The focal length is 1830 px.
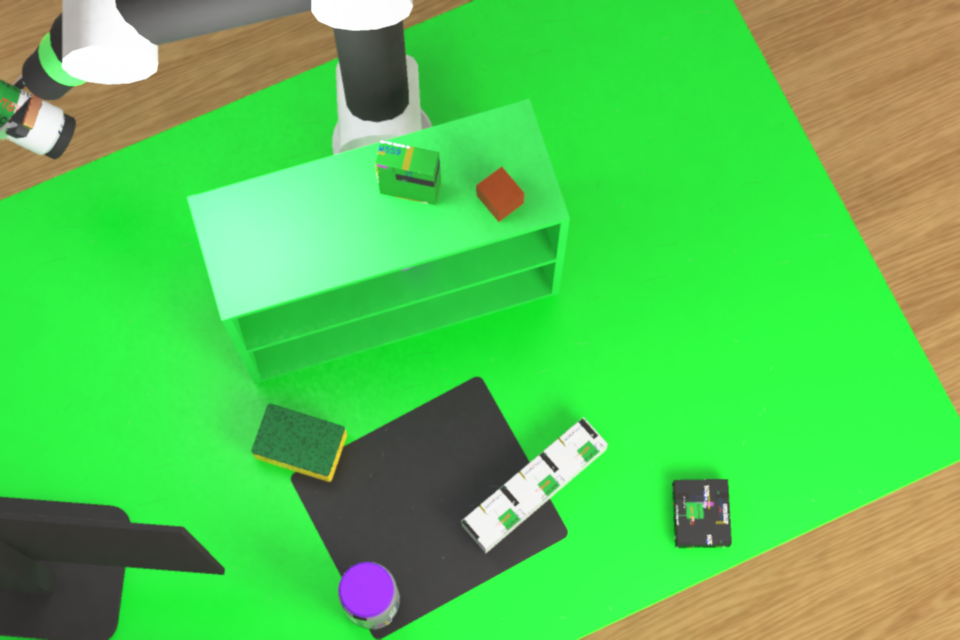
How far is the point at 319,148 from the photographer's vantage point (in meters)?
2.413

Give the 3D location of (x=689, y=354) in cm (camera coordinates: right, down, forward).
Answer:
(26.8, 4.4, 233.8)

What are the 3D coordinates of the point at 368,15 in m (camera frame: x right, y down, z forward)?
(-0.115, -0.313, 1.885)

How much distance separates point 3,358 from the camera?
2.337 meters

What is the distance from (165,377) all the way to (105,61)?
19.80 inches

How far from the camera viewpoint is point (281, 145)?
241.5 cm

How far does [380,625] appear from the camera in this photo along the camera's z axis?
7.269 ft

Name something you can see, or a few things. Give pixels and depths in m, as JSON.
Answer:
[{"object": "block", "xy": [500, 194], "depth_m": 2.037}, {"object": "box", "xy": [408, 172], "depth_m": 1.983}]

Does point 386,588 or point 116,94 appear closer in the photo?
point 386,588

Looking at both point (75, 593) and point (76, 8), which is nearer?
point (76, 8)

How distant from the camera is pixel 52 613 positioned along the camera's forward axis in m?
2.241

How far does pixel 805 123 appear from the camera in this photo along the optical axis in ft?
11.056

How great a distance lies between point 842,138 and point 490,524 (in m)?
1.423

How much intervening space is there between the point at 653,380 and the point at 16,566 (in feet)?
2.671

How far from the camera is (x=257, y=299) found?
2041 millimetres

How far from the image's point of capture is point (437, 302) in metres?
2.346

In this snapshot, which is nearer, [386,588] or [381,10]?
[381,10]

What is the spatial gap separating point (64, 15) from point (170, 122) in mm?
1409
